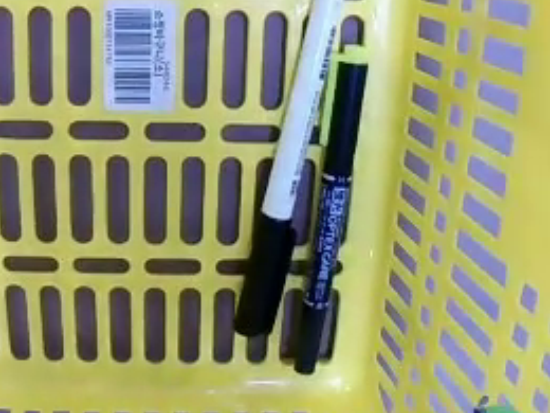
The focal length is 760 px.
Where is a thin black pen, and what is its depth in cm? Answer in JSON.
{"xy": [333, 214], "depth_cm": 28.9}
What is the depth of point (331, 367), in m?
0.322
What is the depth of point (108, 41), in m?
0.263
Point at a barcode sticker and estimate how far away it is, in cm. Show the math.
Pixel: (140, 56)
Endpoints: (140, 1), (140, 109)
Span in the image = 109 - 1 = 108 px
Actual span ≈ 3.9 cm
Distance = focal length × actual span / span in the image = 760 × 3.9 / 108 = 27.4 cm
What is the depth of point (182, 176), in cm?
28.7
